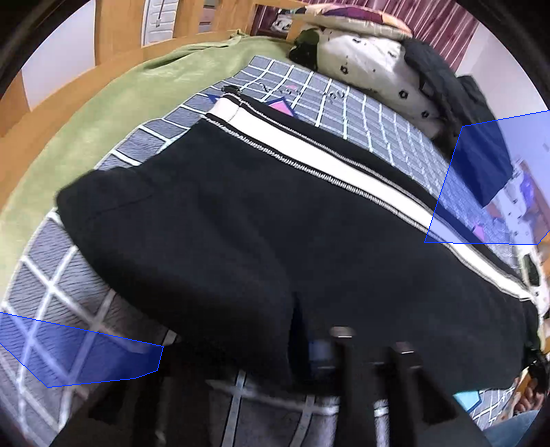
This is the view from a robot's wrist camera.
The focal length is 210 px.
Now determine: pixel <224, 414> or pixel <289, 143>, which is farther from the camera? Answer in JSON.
{"result": "pixel <289, 143>"}

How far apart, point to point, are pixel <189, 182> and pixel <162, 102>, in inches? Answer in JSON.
{"result_in": 6.6}

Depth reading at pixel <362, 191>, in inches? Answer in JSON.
{"result_in": 7.0}

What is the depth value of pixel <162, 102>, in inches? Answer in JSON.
{"result_in": 7.8}

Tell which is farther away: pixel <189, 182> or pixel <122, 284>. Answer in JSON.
{"result": "pixel <189, 182>"}

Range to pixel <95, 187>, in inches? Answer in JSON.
{"result_in": 4.0}

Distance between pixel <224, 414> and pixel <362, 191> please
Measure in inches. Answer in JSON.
{"result_in": 7.8}

